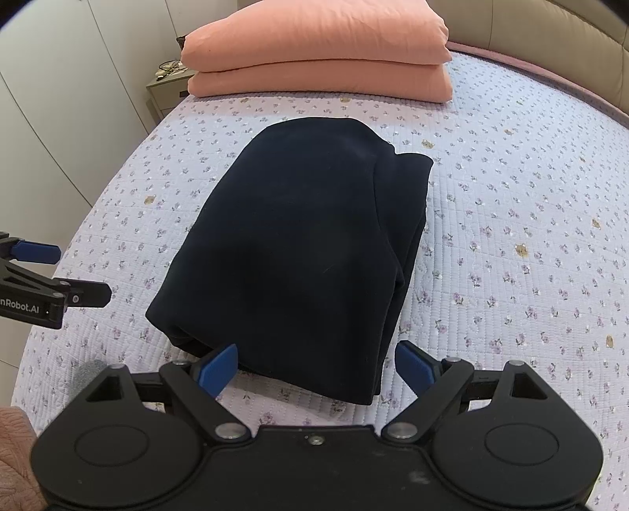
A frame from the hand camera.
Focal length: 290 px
**Which one is less deep in the scene, the nightstand at column 167, row 89 or the pillows at column 319, row 67?**
the pillows

**At what distance from the camera does the spot at column 110, row 377 appear in cm?**
I'd estimate 6.8 cm.

**distance the dark garment at column 299, row 256 and the nightstand at column 167, row 89
Measure in cm.**
Around 138.7 cm, point to point.

**If I'm looking through this camera, how far away is the spot at column 290, row 107 in cm?**
I'd say 55.2 cm.

**If I'm looking through this camera, how far away is the spot at column 321, row 377 in cm?**
The depth is 24.9 cm.

**Which of the spot at column 178, row 183 and the dark garment at column 299, row 256 is the camera farther from?**
The spot at column 178, row 183, I'd say.

